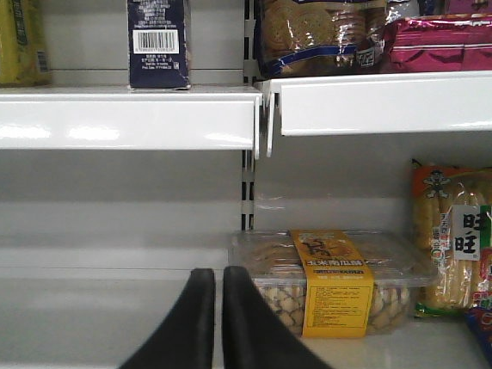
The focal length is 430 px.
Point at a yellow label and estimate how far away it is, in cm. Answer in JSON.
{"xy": [340, 279], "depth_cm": 47.0}
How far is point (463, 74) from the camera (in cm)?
22.9
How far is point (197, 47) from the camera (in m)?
0.571
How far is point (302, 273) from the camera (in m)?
0.487
